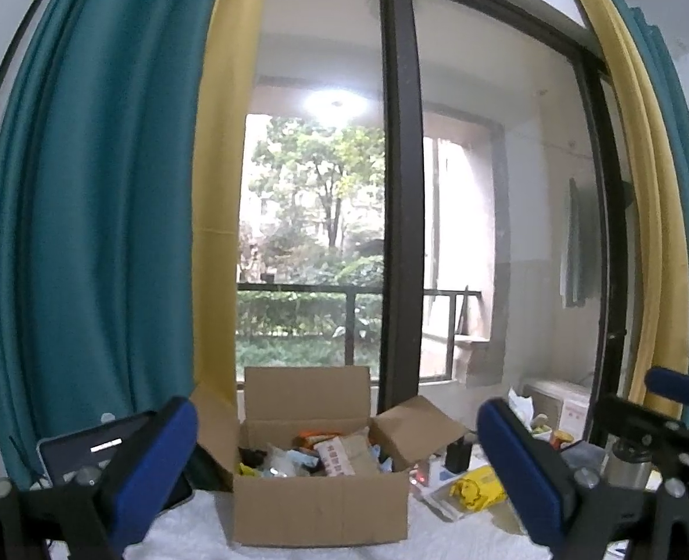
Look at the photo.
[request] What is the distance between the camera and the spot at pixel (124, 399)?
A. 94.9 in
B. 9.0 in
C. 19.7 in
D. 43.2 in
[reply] C
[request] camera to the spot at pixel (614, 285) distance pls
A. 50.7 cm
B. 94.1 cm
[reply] B
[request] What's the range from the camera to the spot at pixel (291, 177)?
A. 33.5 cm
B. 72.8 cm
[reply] B
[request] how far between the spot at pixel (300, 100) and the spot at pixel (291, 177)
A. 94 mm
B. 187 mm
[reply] B
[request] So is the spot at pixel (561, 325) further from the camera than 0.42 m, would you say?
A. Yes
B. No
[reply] A
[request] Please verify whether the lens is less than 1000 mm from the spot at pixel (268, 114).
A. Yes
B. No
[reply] A
